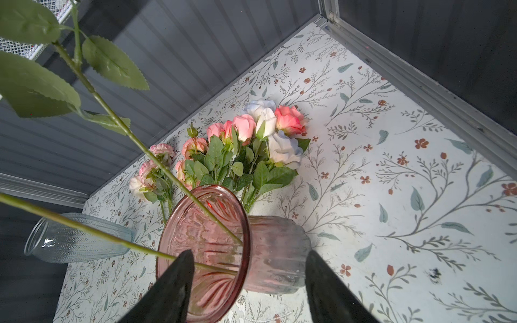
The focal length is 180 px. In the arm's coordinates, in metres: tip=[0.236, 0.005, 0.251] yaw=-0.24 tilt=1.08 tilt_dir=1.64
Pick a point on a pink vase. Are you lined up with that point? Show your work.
Pink vase: at (268, 260)
Spot straight below the gripper: (325, 267)
Offset right in the picture ≈ -0.036 m
Offset up in the picture ≈ 0.006 m
Picture right, in the arm's axes = (cos(yaw), sin(yaw)) = (cos(-0.24), sin(-0.24)) = (0.971, -0.238)
Picture up, in the arm's axes = (-sin(yaw), cos(yaw)) = (0.238, 0.971)
Move = offset right × picture right + offset up × picture up = -0.036 × (0.971, -0.238) + 0.006 × (0.238, 0.971) = (-0.034, 0.014) m
Goal = tip + move = (0.236, 0.005) + (-0.034, 0.014) = (0.202, 0.019) m
Distance to move = √((-0.034)² + 0.014²) = 0.037 m
Lined up (within 0.02 m)? 0.037 ≥ 0.02, so no
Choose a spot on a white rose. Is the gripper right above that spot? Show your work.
White rose: at (286, 151)
Spot straight below the gripper: (325, 267)
Offset right in the picture ≈ -0.022 m
Offset up in the picture ≈ 0.171 m
Picture right, in the arm's axes = (cos(yaw), sin(yaw)) = (cos(-0.24), sin(-0.24)) = (0.971, -0.238)
Picture up, in the arm's axes = (-sin(yaw), cos(yaw)) = (0.238, 0.971)
Move = offset right × picture right + offset up × picture up = -0.022 × (0.971, -0.238) + 0.171 × (0.238, 0.971) = (0.019, 0.171) m
Goal = tip + move = (0.236, 0.005) + (0.019, 0.171) = (0.255, 0.176) m
Distance to move = √(0.019² + 0.171²) = 0.172 m
Lined up (within 0.02 m)? 0.172 ≥ 0.02, so no
